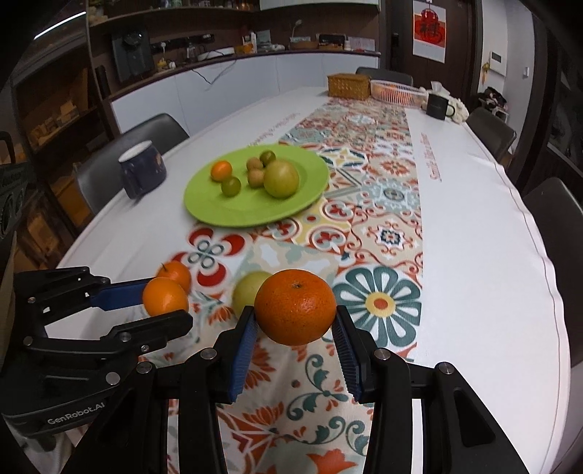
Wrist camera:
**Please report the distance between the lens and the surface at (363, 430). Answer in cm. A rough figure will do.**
The depth is 12 centimeters.

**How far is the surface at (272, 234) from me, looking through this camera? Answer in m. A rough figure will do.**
The camera is 0.26 meters from the surface at (272, 234).

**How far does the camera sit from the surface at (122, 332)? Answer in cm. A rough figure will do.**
It's roughly 8 centimeters from the lens.

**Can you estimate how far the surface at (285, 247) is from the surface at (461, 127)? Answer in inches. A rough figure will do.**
Just about 35 inches.

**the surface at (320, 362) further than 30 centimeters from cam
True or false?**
False

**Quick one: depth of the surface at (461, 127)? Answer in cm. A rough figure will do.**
Looks like 60 centimeters.

